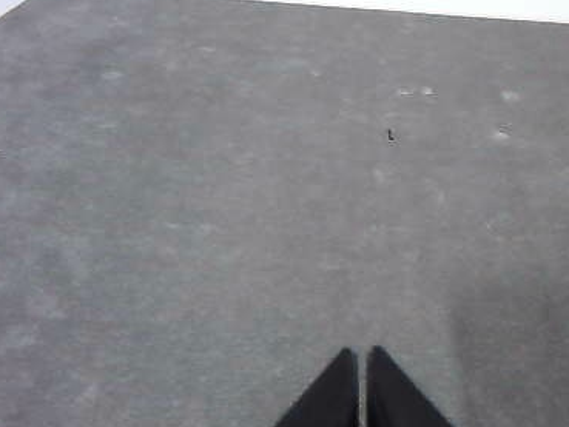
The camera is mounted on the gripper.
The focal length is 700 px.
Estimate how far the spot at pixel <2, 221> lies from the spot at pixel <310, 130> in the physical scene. ~20.0 centimetres
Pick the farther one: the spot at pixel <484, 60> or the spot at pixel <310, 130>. The spot at pixel <484, 60>
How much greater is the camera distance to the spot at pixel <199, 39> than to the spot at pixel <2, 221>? ~24.7 centimetres
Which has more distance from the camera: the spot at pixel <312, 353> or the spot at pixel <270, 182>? The spot at pixel <270, 182>
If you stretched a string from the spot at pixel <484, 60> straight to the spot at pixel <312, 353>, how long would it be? ~40.1 centimetres
